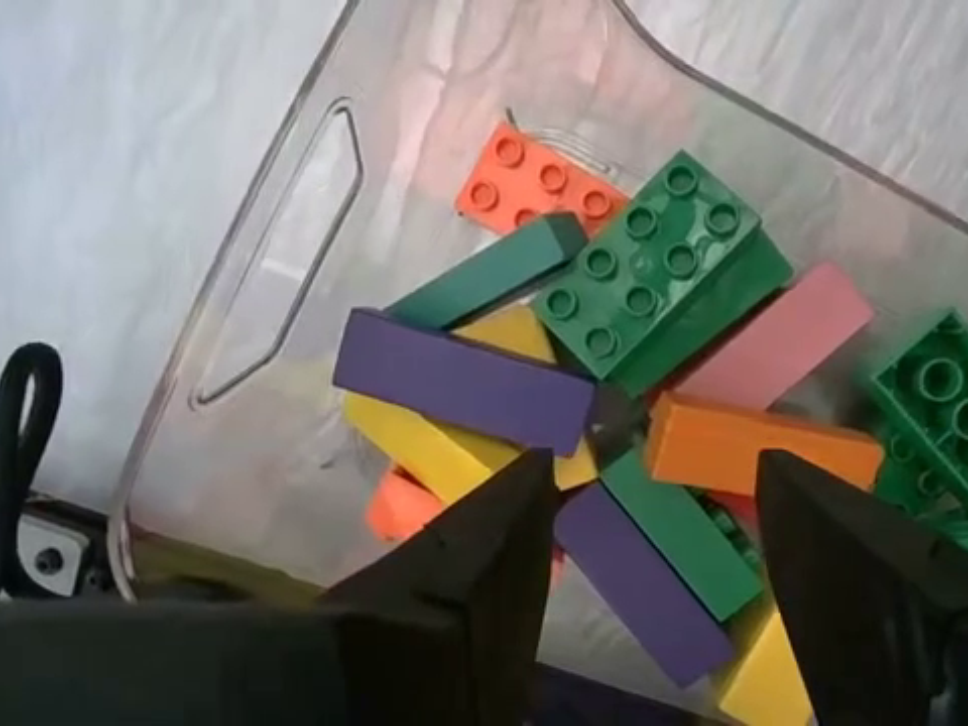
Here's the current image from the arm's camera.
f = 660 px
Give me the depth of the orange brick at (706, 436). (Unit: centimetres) approximately 19.7 centimetres
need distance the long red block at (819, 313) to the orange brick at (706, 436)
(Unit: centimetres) approximately 5.5 centimetres
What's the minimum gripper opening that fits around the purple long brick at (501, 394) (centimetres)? approximately 2.4 centimetres
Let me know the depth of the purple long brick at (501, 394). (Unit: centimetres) approximately 19.5 centimetres
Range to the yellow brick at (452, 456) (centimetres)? approximately 20.1 centimetres
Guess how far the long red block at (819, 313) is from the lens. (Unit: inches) approximately 8.2 inches
